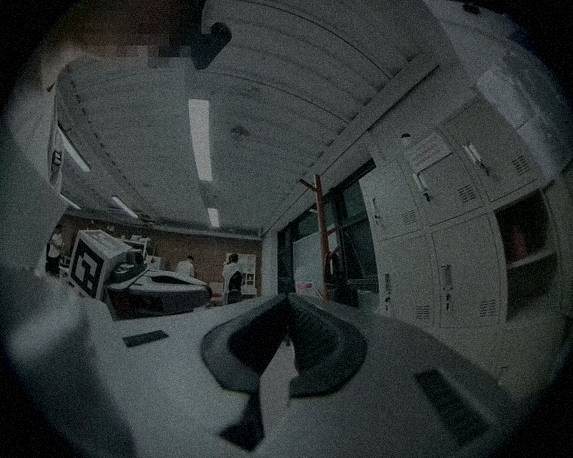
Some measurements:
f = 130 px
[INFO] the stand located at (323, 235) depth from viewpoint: 0.55 m
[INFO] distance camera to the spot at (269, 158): 1.96 m
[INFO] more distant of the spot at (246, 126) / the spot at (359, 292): the spot at (359, 292)
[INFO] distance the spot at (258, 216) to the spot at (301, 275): 2.60 m
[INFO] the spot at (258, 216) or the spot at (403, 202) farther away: the spot at (258, 216)
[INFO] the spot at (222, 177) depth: 2.26 m
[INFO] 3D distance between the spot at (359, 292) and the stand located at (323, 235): 1.75 m
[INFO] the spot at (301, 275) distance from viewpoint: 1.72 m
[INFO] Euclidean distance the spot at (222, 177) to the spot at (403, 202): 2.59 m
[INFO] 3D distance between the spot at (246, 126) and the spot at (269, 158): 0.61 m
